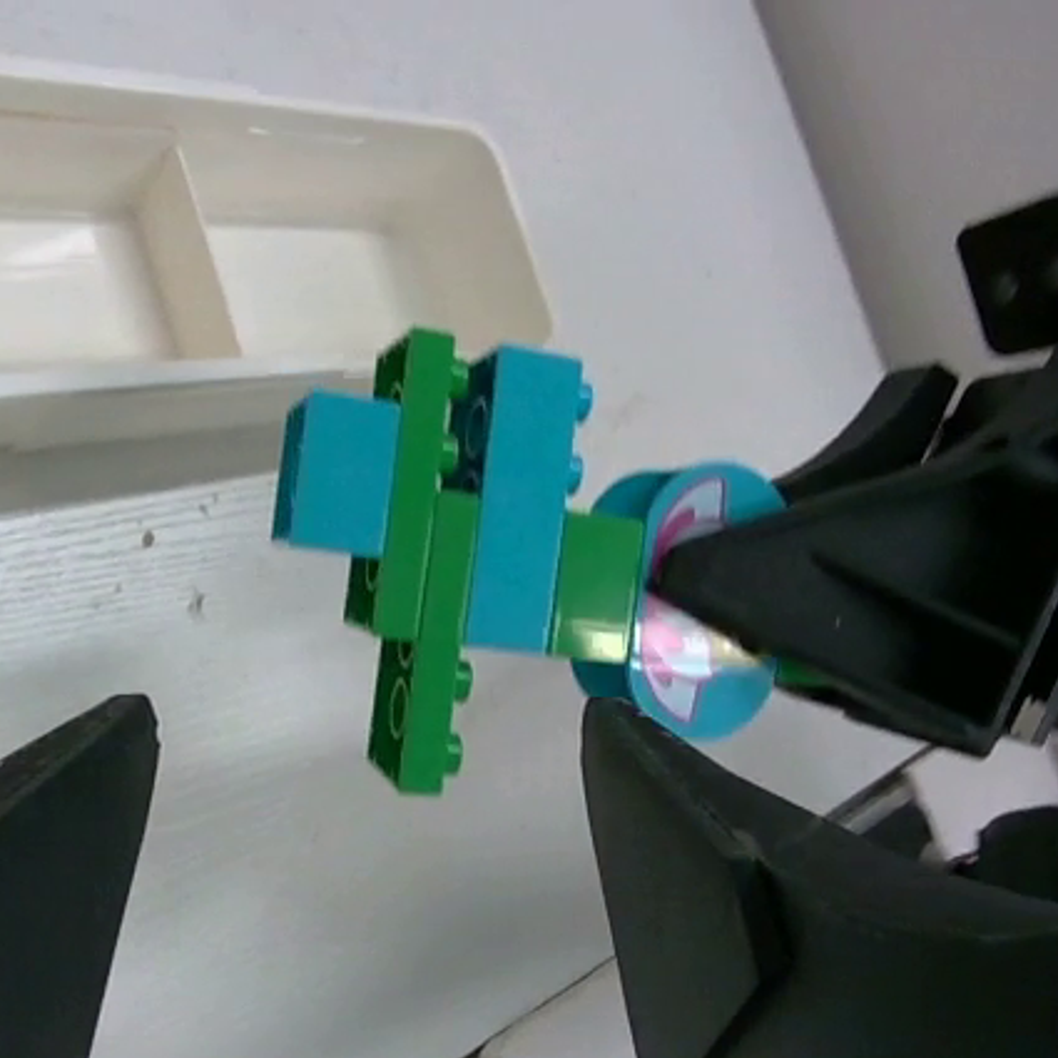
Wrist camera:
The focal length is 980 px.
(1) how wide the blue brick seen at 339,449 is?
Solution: 23 mm
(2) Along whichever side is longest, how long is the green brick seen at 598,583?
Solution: 31 mm
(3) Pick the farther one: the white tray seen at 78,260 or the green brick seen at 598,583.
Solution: the white tray
